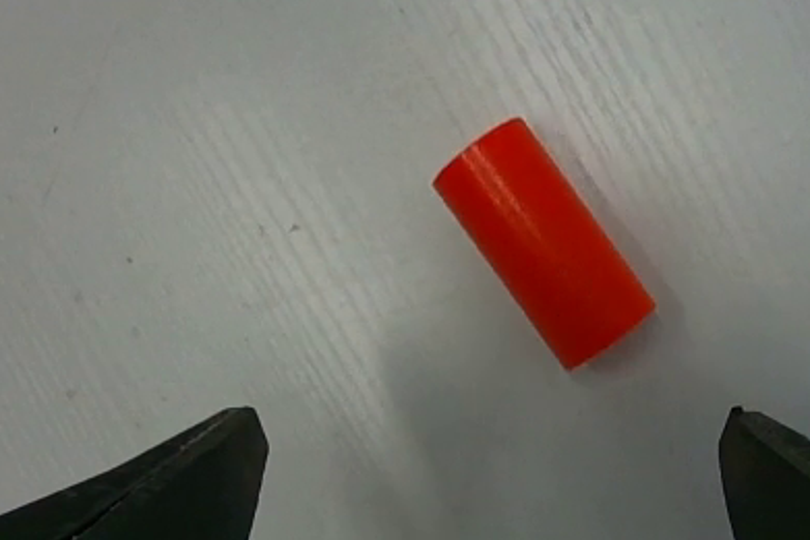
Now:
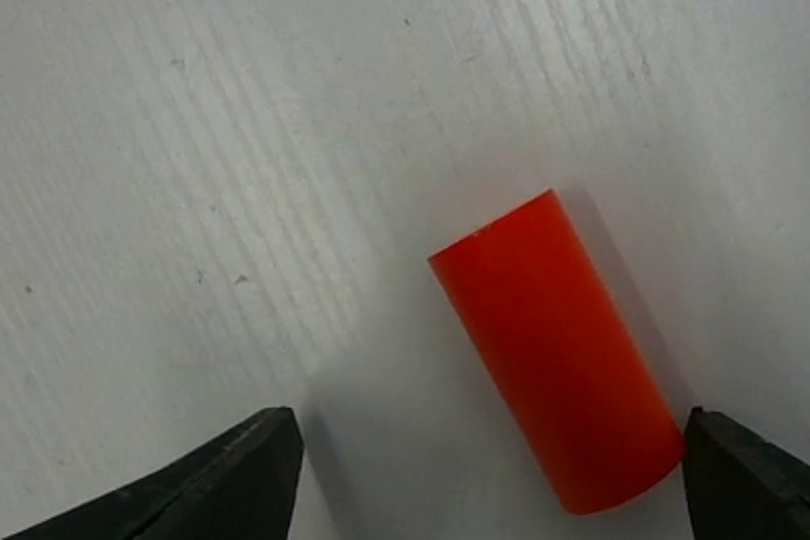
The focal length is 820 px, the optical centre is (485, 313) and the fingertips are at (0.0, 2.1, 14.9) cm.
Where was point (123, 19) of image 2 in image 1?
[189, 39]
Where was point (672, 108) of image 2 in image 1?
[613, 46]
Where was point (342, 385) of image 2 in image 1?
[382, 305]
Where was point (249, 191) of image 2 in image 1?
[294, 157]
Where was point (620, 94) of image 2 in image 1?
[571, 41]
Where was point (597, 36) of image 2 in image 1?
[547, 0]
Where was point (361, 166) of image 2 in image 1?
[378, 126]
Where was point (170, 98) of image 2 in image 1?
[228, 95]
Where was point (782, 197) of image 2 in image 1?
[710, 104]
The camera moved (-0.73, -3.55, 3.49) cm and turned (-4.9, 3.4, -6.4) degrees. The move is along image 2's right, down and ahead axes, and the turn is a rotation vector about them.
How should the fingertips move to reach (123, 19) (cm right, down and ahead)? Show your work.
Match in image 1: (189, 39)
Lens distortion: small
Corrected for the turn = (189, 39) rotated by (4.9, -3.4, 6.4) degrees = (160, -85)
Parallax in y = -85 - 19 = -104 px
Pixels from centre = -85 - 313 = -398 px
Depth = (focal length * move down - pixels from centre * move ahead) / parallax = (820 * (-3.55) - (-398) * 3.49) / (-104) = (-2911 - (-1389.02)) / (-104) = -1521.98 / (-104) = 14.6 cm
Right of the camera = (x - centre x) * depth / focal length = (123 - 485) * 14.6 / 820 = -6.4 cm
Down from the camera = (y - centre y) * depth / focal length = (19 - 313) * 14.6 / 820 = -5.2 cm
From the fingertips = (right, down, depth) - fingertips = (-6.4, -5.2, 14.6) - (0.0, 2.1, 14.9) = (-6.4, -7.3, -0.3) cm
Between the fingers? no
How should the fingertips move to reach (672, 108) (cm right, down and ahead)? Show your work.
Match in image 1: (613, 46)
Lens distortion: small
Corrected for the turn = (613, 46) rotated by (4.9, -3.4, 6.4) degrees = (600, -17)
Parallax in y = -17 - 108 = -125 px
Pixels from centre = -17 - 313 = -330 px
Depth = (focal length * move down - pixels from centre * move ahead) / parallax = (820 * (-3.55) - (-330) * 3.49) / (-125) = (-2911 - (-1151.7)) / (-125) = -1759.3 / (-125) = 14.1 cm
Right of the camera = (x - centre x) * depth / focal length = (672 - 485) * 14.1 / 820 = 3.2 cm
Down from the camera = (y - centre y) * depth / focal length = (108 - 313) * 14.1 / 820 = -3.5 cm
From the fingertips = (right, down, depth) - fingertips = (3.2, -3.5, 14.1) - (0.0, 2.1, 14.9) = (3.2, -5.6, -0.8) cm
Between the fingers? no
